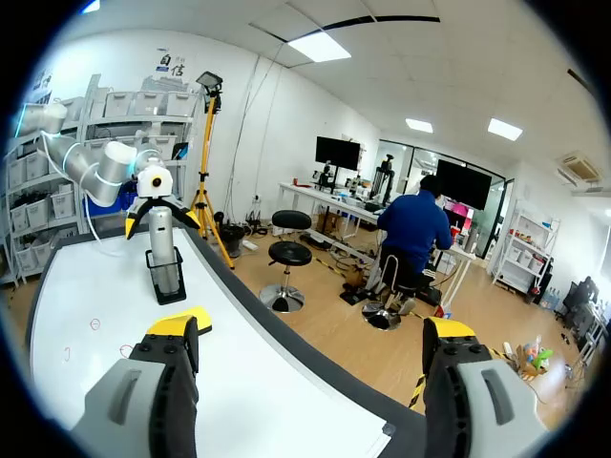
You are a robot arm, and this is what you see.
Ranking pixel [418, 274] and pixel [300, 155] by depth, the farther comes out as pixel [300, 155].
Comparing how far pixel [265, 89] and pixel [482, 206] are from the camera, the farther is pixel [265, 89].
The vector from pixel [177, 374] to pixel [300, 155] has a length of 364 cm.
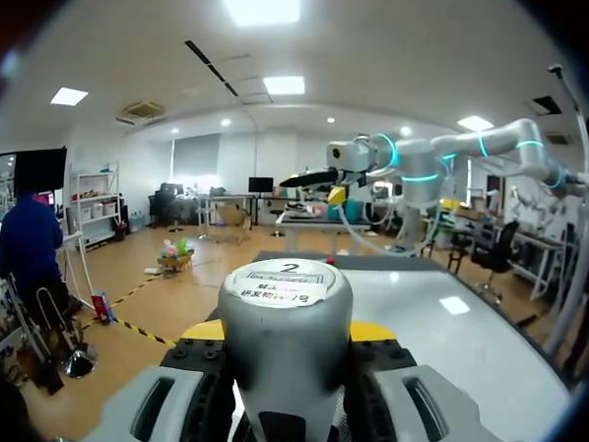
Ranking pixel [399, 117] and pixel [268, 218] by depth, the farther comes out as pixel [268, 218].
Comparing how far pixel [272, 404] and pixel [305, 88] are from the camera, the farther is pixel [305, 88].
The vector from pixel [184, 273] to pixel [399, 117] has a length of 453 cm.
